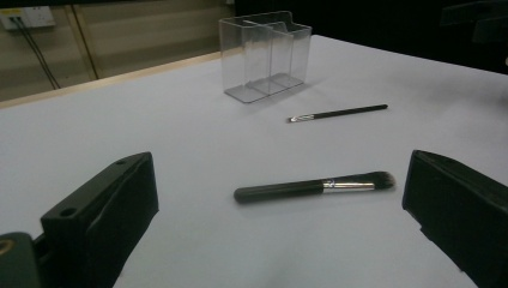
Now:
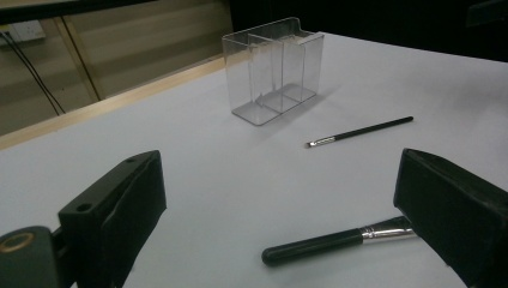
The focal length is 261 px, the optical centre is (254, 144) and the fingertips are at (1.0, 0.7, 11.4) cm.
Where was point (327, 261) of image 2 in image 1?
[290, 203]
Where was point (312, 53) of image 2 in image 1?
[300, 44]
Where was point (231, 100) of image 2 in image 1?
[224, 81]
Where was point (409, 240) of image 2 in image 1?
[364, 193]
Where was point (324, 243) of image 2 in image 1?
[288, 188]
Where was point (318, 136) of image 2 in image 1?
[299, 114]
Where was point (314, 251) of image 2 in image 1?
[279, 194]
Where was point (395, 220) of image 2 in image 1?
[356, 176]
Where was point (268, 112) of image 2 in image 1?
[257, 93]
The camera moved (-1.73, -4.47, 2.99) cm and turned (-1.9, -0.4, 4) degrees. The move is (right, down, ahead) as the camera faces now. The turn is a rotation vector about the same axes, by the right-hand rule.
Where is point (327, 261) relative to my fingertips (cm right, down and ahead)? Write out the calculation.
Match in image 1: (290, 203)
Lens distortion: small
With the camera's turn undone = (290, 203) rotated by (1.9, 0.4, -4) degrees = (295, 191)
Disparity in y = 191 - 261 = -70 px
Pixels from centre = 191 - 144 = 47 px
Depth = (focal length · move down - pixels from centre · move ahead) / disparity = (261 · (-4.47) - 47 · 2.99) / (-70) = (-1166.67 - 140.53) / (-70) = -1307.2 / (-70) = 18.7 cm
Right of the camera = (x - centre x) · depth / focal length = (327 - 254) · 18.7 / 261 = 5.2 cm
Down from the camera = (y - centre y) · depth / focal length = (261 - 144) · 18.7 / 261 = 8.4 cm
From the fingertips = (right, down, depth) - fingertips = (5.2, 8.4, 18.7) - (1.0, 0.7, 11.4) = (4.2, 7.7, 7.3) cm
Between the fingers? no
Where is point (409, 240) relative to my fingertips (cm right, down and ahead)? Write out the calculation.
Match in image 1: (364, 193)
Lens distortion: small
With the camera's turn undone = (364, 193) rotated by (1.9, 0.4, -4) degrees = (368, 176)
Disparity in y = 176 - 240 = -64 px
Pixels from centre = 176 - 144 = 32 px
Depth = (focal length · move down - pixels from centre · move ahead) / disparity = (261 · (-4.47) - 32 · 2.99) / (-64) = (-1166.67 - 95.68) / (-64) = -1262.35 / (-64) = 19.7 cm
Right of the camera ≈ 11.8 cm
Down from the camera ≈ 7.4 cm
From the fingertips = (right, down, depth) - fingertips = (11.8, 7.4, 19.7) - (1.0, 0.7, 11.4) = (10.8, 6.7, 8.3) cm
Between the fingers? no
